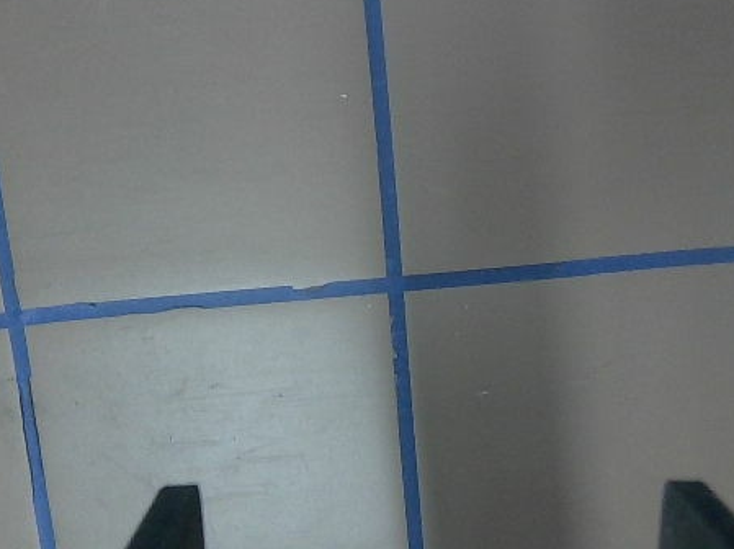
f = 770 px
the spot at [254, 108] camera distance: 0.464 m
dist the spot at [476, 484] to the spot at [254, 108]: 0.272 m
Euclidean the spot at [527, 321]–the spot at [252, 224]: 0.179 m
